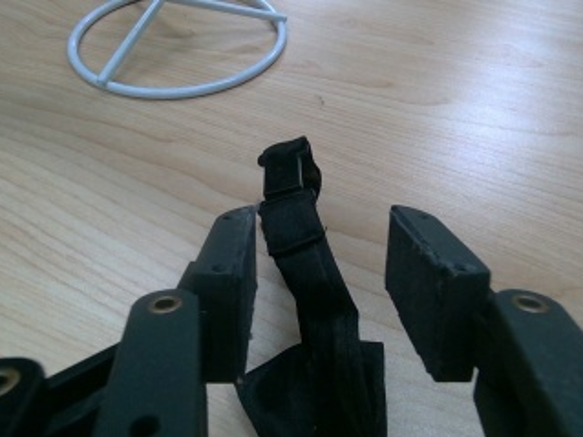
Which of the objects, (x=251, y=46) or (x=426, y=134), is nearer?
(x=426, y=134)

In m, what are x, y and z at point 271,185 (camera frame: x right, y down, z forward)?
(-0.005, -0.008, 0.103)

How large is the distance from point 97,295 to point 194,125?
99mm

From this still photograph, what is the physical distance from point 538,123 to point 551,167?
3.3cm

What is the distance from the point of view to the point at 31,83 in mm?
225

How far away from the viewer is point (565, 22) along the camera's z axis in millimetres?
279

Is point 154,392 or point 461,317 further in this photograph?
point 461,317

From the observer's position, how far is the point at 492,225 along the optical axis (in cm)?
16.9

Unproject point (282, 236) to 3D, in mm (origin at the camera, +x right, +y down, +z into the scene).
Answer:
(-2, 5, 103)

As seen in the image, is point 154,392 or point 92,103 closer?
point 154,392

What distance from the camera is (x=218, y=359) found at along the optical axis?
0.247ft

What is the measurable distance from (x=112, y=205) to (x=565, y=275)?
18.8 centimetres

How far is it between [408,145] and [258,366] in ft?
0.428

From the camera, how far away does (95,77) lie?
22.1 cm

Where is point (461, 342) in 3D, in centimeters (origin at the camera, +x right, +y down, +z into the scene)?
(3.2, 2.4, 7.5)

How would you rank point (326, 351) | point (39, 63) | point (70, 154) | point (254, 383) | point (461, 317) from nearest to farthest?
point (461, 317)
point (326, 351)
point (254, 383)
point (70, 154)
point (39, 63)

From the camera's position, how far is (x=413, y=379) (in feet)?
0.426

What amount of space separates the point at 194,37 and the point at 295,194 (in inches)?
7.71

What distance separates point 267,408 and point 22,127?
187mm

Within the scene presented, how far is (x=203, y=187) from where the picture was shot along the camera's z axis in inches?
7.03

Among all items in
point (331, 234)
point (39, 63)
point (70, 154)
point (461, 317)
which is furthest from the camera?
point (39, 63)

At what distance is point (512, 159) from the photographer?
193 mm

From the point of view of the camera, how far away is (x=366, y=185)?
0.181 m
